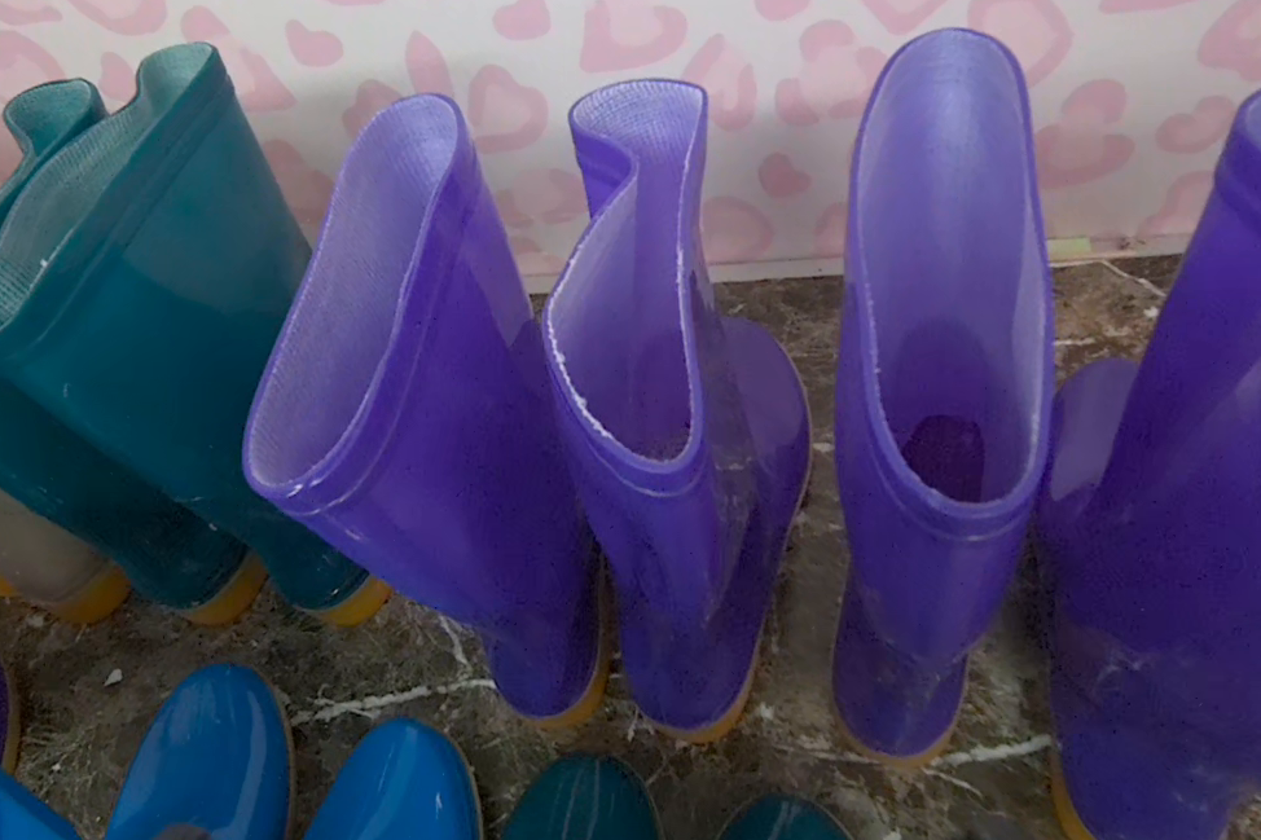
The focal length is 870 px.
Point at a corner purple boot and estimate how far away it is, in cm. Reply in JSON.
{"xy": [677, 536], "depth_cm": 24.9}
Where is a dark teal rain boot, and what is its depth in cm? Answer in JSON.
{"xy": [124, 298], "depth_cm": 34.0}
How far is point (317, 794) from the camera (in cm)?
45.9
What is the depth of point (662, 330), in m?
0.259
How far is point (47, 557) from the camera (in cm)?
50.6
